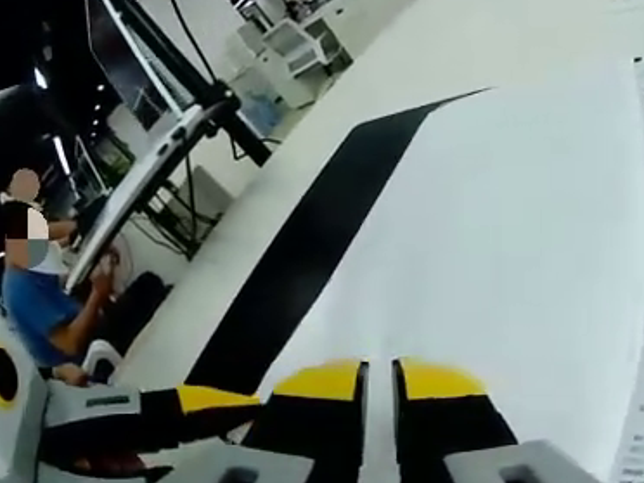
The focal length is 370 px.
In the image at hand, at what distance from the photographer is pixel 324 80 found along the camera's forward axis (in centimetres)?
308.4

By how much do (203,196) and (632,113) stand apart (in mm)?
1938

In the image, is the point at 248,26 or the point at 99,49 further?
the point at 248,26

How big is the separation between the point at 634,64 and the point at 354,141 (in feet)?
0.906

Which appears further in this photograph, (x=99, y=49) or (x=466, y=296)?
(x=99, y=49)

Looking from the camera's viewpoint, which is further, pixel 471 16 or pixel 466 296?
pixel 471 16

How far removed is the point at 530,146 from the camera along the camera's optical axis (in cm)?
18.2

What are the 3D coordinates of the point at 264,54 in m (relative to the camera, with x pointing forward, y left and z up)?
(3.170, 0.606, 1.773)

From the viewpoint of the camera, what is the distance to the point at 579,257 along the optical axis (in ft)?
0.399

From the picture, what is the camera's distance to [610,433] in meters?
0.075

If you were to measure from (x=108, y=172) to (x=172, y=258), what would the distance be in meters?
0.599

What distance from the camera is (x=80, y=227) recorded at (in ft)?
1.850

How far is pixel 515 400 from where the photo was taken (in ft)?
0.352

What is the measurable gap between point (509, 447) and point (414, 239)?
0.500 feet

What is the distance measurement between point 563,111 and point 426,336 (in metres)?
0.159

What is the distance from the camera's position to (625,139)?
0.130 metres

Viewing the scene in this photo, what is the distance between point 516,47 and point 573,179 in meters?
0.212

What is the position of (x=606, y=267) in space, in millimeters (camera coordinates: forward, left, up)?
(109, -108, -13)

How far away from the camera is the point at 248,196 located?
0.482 m

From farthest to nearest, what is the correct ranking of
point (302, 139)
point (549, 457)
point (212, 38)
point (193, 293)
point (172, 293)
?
point (212, 38)
point (302, 139)
point (172, 293)
point (193, 293)
point (549, 457)

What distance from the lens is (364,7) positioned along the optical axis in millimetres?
2159

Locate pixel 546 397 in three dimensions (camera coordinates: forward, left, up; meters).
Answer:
(0.099, -0.073, -0.056)

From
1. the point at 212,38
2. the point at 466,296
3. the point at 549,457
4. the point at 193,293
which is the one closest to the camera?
the point at 549,457
